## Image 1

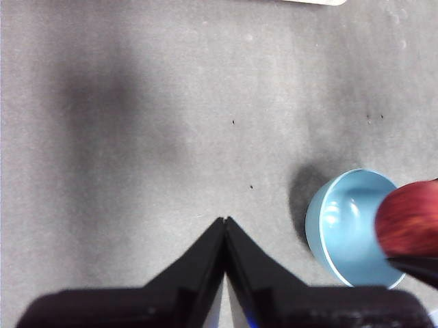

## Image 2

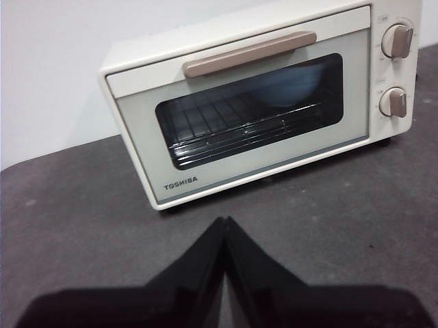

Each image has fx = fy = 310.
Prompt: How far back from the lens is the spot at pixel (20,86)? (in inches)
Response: Approx. 25.4 inches.

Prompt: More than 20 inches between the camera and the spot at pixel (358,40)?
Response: No.

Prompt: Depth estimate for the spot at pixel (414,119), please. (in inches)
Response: Approx. 20.3 inches.

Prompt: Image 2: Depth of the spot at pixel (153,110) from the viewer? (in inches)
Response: Approx. 13.4 inches.

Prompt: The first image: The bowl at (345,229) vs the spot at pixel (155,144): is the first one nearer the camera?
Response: No.

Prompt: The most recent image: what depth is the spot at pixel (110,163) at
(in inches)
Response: Approx. 24.3 inches.

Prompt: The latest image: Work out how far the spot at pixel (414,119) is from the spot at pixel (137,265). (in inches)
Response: Approx. 18.9 inches.

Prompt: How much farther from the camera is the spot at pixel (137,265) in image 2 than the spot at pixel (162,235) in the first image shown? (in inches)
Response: 2.7 inches.

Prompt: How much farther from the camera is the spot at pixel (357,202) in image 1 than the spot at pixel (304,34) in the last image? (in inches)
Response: 2.2 inches.

